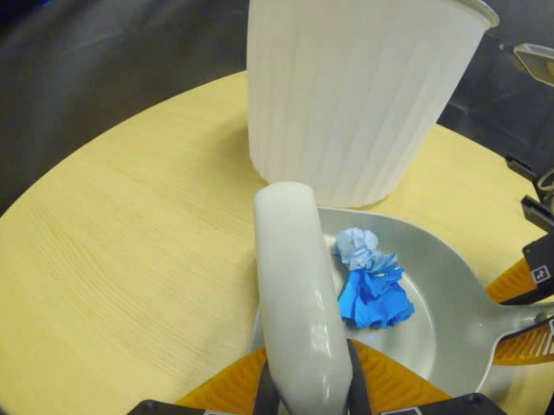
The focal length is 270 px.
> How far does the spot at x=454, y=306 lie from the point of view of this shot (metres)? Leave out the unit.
0.175
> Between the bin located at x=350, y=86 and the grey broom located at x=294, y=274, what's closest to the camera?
grey broom
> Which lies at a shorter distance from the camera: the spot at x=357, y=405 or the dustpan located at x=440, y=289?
spot at x=357, y=405
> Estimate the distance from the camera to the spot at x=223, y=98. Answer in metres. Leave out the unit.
0.530
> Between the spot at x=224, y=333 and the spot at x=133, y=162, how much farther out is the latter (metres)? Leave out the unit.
0.167
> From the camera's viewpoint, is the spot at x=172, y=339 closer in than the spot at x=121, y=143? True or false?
true
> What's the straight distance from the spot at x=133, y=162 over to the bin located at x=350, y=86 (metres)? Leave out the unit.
0.347
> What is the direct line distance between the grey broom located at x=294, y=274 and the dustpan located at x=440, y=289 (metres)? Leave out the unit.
0.163
